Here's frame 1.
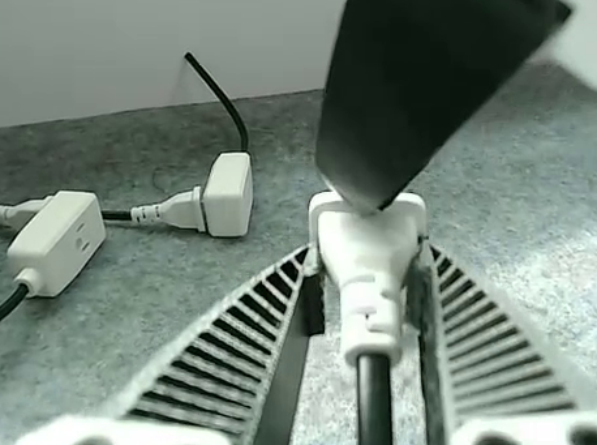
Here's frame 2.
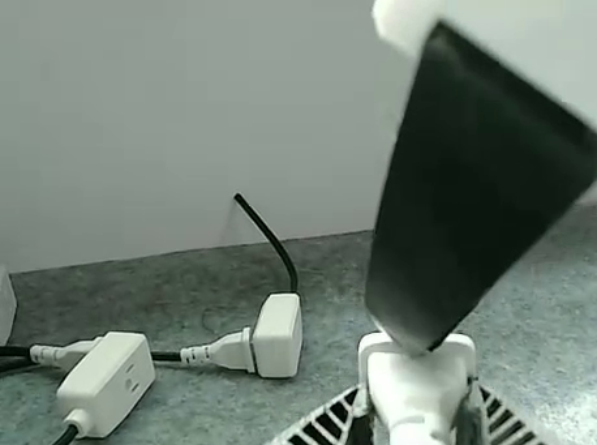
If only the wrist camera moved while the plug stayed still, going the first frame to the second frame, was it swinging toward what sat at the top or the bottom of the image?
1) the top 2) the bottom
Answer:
1) the top
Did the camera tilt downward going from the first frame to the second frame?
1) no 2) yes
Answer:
1) no
